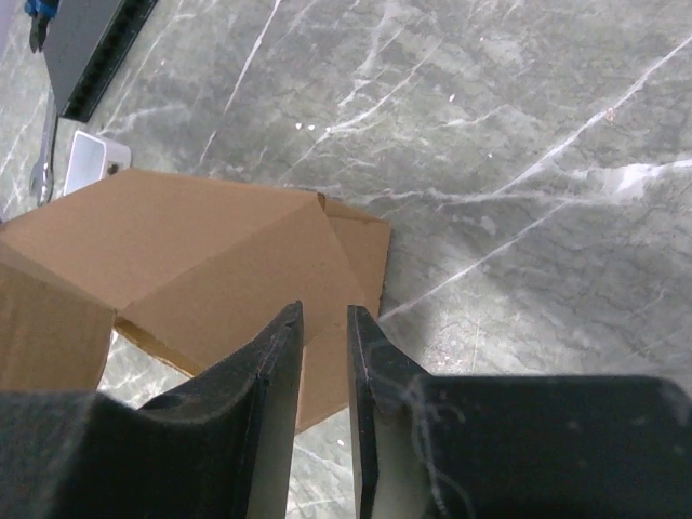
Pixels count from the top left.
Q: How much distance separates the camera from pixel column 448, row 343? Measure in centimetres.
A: Approx. 21.3 centimetres
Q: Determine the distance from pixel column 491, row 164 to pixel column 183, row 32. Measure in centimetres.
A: Approx. 27.7 centimetres
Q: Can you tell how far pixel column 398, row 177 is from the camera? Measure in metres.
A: Approx. 0.232 metres
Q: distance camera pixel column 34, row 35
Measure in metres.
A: Approx. 0.516 metres
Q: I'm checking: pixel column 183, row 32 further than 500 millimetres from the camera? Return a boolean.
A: False
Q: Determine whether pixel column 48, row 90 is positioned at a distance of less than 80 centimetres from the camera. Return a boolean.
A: True
